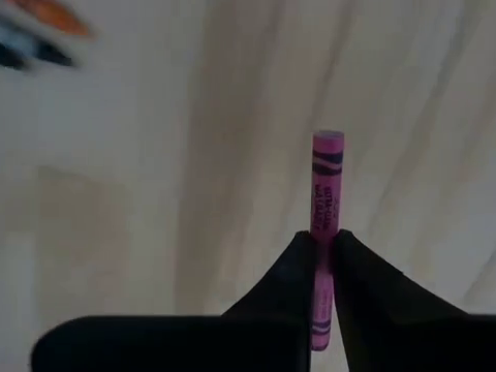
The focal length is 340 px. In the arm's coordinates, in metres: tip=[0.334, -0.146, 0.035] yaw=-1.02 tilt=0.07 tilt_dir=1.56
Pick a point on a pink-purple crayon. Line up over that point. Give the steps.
Pink-purple crayon: at (326, 186)
Where the gripper would land: (319, 200)
Error right in the picture: about 0.000 m
Error up in the picture: about 0.022 m
Picture right, in the arm's axes = (cos(yaw), sin(yaw)) = (cos(-1.02), sin(-1.02)) = (0.523, -0.852)
Picture up, in the arm's axes = (-sin(yaw), cos(yaw)) = (0.852, 0.523)
Move = error right * picture right + error up * picture up = 0.000 * (0.523, -0.852) + 0.022 * (0.852, 0.523) = (0.019, 0.012) m
Goal = tip + move = (0.334, -0.146) + (0.019, 0.012) = (0.353, -0.134) m
Distance to move = sqrt(0.019^2 + 0.012^2) = 0.022 m
Lined up to begin with (within 0.02 m)? 0.022 >= 0.02, so no
